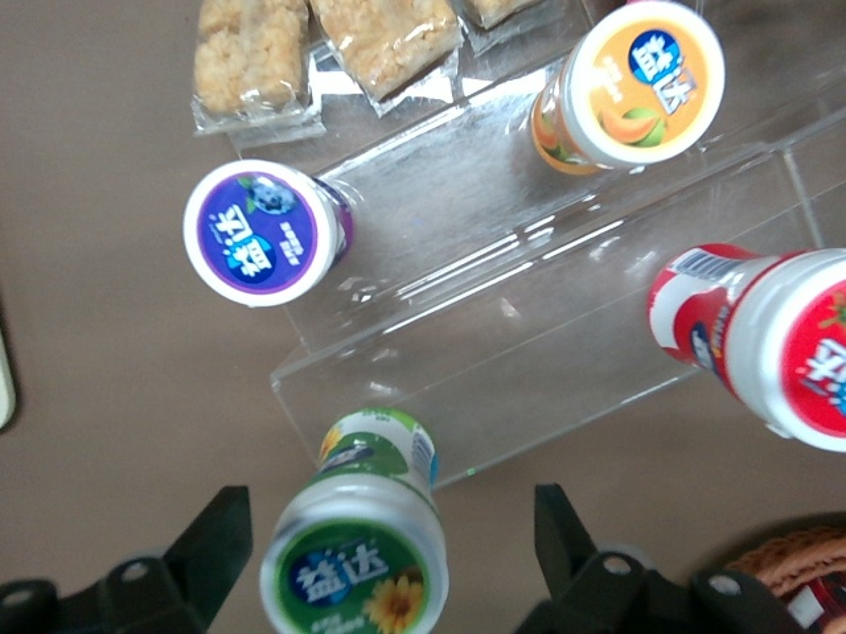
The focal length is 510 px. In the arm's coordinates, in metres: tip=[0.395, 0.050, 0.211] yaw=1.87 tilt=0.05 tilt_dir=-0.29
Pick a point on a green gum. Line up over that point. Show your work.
Green gum: at (354, 555)
Spot straight below the gripper: (396, 492)
Error right in the picture ≈ -0.011 m
Error up in the picture ≈ -0.012 m
Picture right, in the arm's axes = (cos(yaw), sin(yaw)) = (cos(1.87), sin(1.87)) = (-0.295, 0.956)
Picture up, in the arm's axes = (-sin(yaw), cos(yaw)) = (-0.956, -0.295)
Move = error right × picture right + error up × picture up = -0.011 × (-0.295, 0.956) + (-0.012) × (-0.956, -0.295) = (0.015, -0.007) m
Target = tip + move = (0.395, 0.050) + (0.015, -0.007) = (0.410, 0.043) m
Length of the move = √(0.015² + (-0.007)²) = 0.017 m
Lined up before the move (within 0.02 m)? 0.017 < 0.02, so yes
